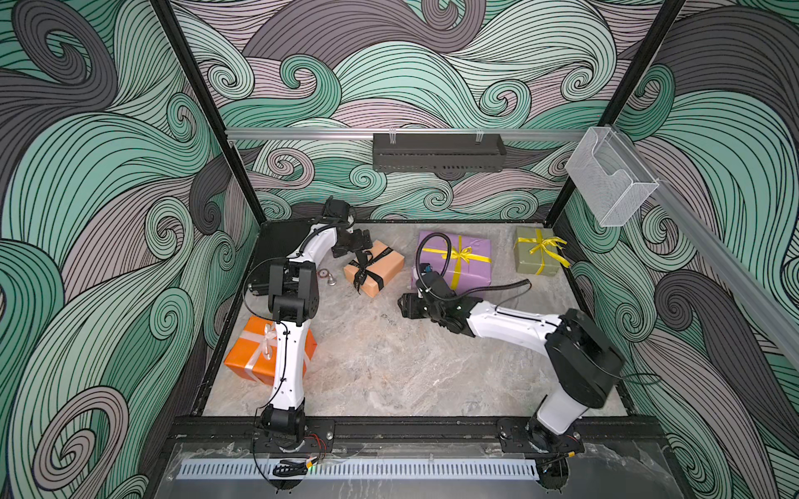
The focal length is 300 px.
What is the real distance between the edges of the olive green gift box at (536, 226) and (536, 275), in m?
0.190
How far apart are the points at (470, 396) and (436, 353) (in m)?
0.140
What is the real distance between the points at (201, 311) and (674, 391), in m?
1.268
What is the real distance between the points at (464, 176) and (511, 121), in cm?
24.1
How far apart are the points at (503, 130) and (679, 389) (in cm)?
82.8
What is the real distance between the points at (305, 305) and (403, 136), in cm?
62.2
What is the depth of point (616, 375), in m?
0.470
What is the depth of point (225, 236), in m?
1.022
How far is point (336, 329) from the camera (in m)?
0.937
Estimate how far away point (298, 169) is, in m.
1.095
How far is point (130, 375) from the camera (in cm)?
65.1
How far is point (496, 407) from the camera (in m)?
0.799
